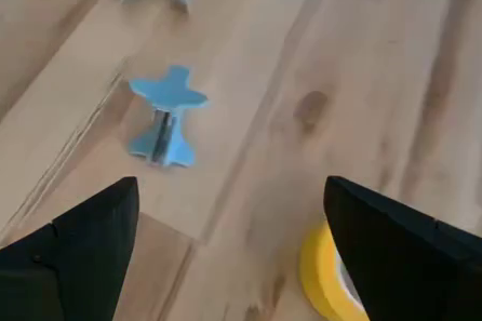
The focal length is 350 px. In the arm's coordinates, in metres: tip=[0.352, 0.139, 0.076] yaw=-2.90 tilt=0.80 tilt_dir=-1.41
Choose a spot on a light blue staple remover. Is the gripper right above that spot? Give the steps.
Light blue staple remover: pixel (160, 145)
Where the gripper would land: (211, 232)
Error right in the image ≈ -0.029 m
Error up in the image ≈ 0.045 m
Image right, in the arm's axes = (cos(yaw), sin(yaw)) = (cos(-2.90), sin(-2.90)) = (-0.971, -0.239)
Image up, in the arm's axes = (-sin(yaw), cos(yaw)) = (0.239, -0.971)
Move = error right × image right + error up × image up = -0.029 × (-0.971, -0.239) + 0.045 × (0.239, -0.971) = (0.039, -0.037) m
New position = tip + move = (0.352, 0.139) + (0.039, -0.037) = (0.391, 0.102) m
Distance to move = √(0.039² + (-0.037)²) = 0.054 m
Lined up (within 0.02 m)? 0.054 ≥ 0.02, so no
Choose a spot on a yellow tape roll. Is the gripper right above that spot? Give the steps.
Yellow tape roll: pixel (331, 298)
Where the gripper would land: (211, 232)
Error right in the image ≈ 0.052 m
Error up in the image ≈ -0.031 m
Image right, in the arm's axes = (cos(yaw), sin(yaw)) = (cos(-2.90), sin(-2.90)) = (-0.971, -0.239)
Image up, in the arm's axes = (-sin(yaw), cos(yaw)) = (0.239, -0.971)
Move = error right × image right + error up × image up = 0.052 × (-0.971, -0.239) + (-0.031) × (0.239, -0.971) = (-0.058, 0.018) m
New position = tip + move = (0.352, 0.139) + (-0.058, 0.018) = (0.294, 0.157) m
Distance to move = √((-0.058)² + 0.018²) = 0.061 m
Lined up (within 0.02 m)? 0.061 ≥ 0.02, so no
